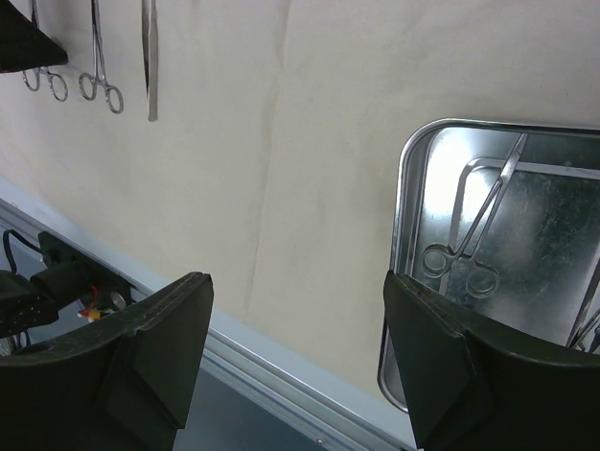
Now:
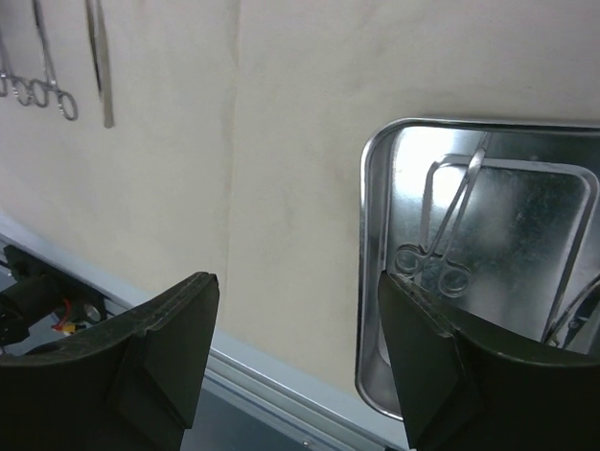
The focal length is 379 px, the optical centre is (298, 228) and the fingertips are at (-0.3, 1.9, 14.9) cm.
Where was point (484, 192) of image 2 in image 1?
[516, 195]
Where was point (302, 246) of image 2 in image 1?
[332, 242]
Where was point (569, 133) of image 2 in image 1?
out of view
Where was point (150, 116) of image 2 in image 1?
[193, 111]
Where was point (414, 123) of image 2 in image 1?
[453, 124]
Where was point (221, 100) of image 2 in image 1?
[264, 98]
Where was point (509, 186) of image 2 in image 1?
[541, 190]
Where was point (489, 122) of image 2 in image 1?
[528, 124]
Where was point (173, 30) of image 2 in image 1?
[222, 31]
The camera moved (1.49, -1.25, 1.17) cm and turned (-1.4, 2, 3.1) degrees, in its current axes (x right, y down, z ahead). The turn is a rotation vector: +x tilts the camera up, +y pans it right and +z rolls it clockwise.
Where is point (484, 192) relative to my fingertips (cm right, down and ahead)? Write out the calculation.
Same point in image 1: (516, 195)
Lens distortion: small
With the camera's turn undone = (516, 195) rotated by (1.4, -2, -3.1) degrees = (497, 175)
Disparity in y = 175 - 192 = -17 px
Pixels from centre = 175 - 228 = -53 px
Depth = (focal length · move down - pixels from centre · move ahead) / disparity = (379 · (-1.25) - (-53) · 1.17) / (-17) = (-473.75 - (-62.01)) / (-17) = -411.74 / (-17) = 24.2 cm
Right of the camera = (x - centre x) · depth / focal length = (484 - 298) · 24.2 / 379 = 11.9 cm
Down from the camera = (y - centre y) · depth / focal length = (192 - 228) · 24.2 / 379 = -2.3 cm
From the fingertips = (right, down, depth) - fingertips = (11.9, -2.3, 24.2) - (-0.3, 1.9, 14.9) = (12.2, -4.2, 9.3) cm
Between the fingers? no
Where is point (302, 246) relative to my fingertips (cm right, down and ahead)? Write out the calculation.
Same point in image 1: (332, 242)
Lens distortion: small
With the camera's turn undone = (332, 242) rotated by (1.4, -2, -3.1) degrees = (319, 231)
Disparity in x = 319 - 302 = 17 px
Pixels from centre = 319 - 298 = 21 px
Depth = (focal length · move right - pixels from centre · move ahead) / disparity = (379 · 1.49 - 21 · 1.17) / 17 = (564.71 - 24.57) / 17 = 540.14 / 17 = 31.8 cm
Right of the camera = (x - centre x) · depth / focal length = (302 - 298) · 31.8 / 379 = 0.3 cm
Down from the camera = (y - centre y) · depth / focal length = (246 - 228) · 31.8 / 379 = 1.5 cm
From the fingertips = (right, down, depth) - fingertips = (0.3, 1.5, 31.8) - (-0.3, 1.9, 14.9) = (0.6, -0.4, 16.9) cm
Between the fingers? no
